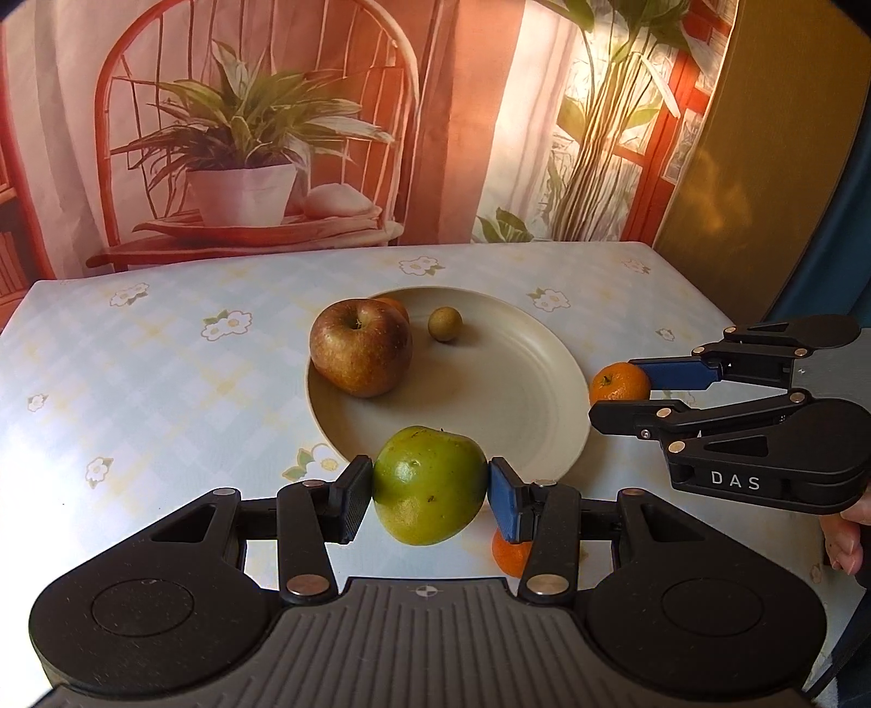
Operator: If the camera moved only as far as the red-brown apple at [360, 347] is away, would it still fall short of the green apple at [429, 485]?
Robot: no
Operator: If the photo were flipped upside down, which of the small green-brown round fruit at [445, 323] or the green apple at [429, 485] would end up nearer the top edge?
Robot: the green apple
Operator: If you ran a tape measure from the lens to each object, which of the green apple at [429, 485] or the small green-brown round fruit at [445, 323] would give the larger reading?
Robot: the small green-brown round fruit
